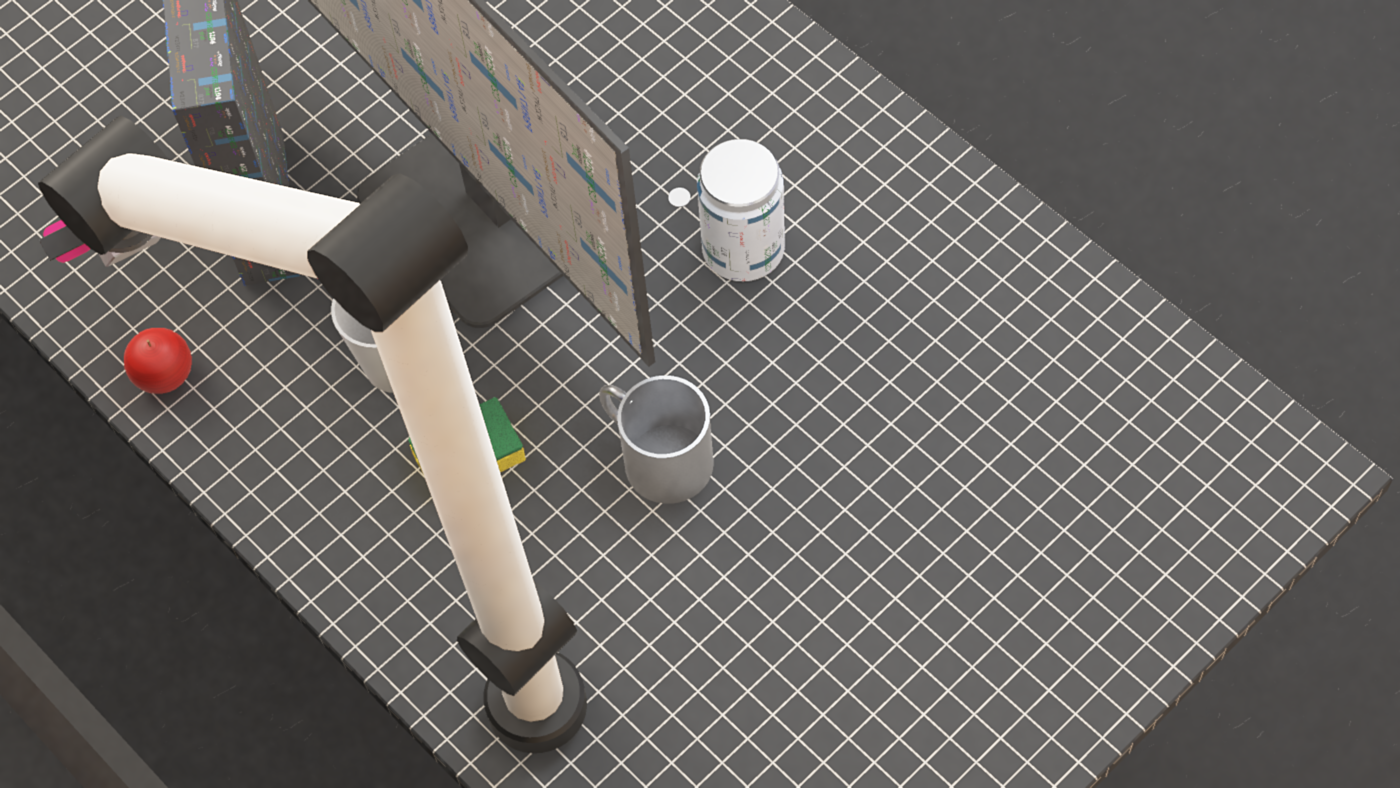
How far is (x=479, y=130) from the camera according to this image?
226.5cm

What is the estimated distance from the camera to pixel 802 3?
3510 mm

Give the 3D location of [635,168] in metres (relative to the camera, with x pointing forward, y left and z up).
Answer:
(2.502, 0.066, 0.230)

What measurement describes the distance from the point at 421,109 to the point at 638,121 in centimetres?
25.0

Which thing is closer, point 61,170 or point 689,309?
point 61,170

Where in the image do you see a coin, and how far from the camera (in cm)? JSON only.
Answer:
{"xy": [679, 197], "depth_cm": 248.1}

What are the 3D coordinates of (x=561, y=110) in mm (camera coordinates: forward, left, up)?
(2025, 114, 234)

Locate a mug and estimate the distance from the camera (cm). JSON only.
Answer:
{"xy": [663, 437], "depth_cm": 235.2}

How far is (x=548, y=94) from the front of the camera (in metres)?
2.03

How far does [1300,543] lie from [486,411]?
0.77 metres

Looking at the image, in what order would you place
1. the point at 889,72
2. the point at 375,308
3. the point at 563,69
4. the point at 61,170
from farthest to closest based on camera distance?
the point at 889,72 → the point at 563,69 → the point at 61,170 → the point at 375,308

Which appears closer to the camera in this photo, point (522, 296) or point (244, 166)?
point (244, 166)

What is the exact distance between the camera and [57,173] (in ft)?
5.76

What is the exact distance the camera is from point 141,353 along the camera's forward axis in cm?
235.8

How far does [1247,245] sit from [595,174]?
148.4 cm

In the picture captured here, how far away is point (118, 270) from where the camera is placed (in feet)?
8.11

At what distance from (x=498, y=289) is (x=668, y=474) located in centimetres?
29.5

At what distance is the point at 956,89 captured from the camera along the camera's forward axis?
3429 mm

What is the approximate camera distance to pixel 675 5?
8.518ft
